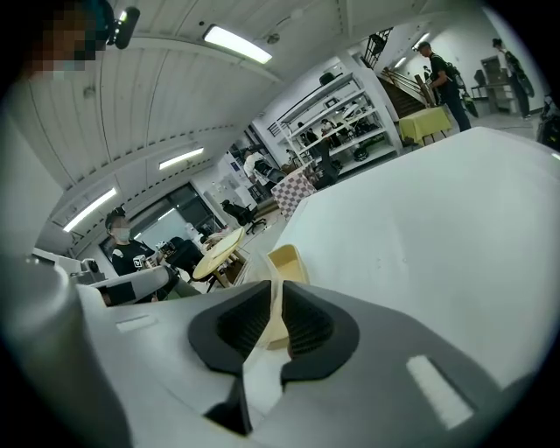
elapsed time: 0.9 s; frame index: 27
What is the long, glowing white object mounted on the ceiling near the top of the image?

It is a ceiling light.

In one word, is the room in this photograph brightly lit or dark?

Bright.

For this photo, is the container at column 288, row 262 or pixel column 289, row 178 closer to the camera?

container at column 288, row 262

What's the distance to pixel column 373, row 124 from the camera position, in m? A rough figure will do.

2.3

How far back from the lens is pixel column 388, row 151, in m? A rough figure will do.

2.1

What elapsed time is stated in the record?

The stated elapsed time is 0.9 s.

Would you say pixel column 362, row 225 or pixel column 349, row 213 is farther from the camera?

pixel column 349, row 213

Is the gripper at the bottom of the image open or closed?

The gripper appears to be nearly closed, with its two black fingertips close together around a thin, pale item.

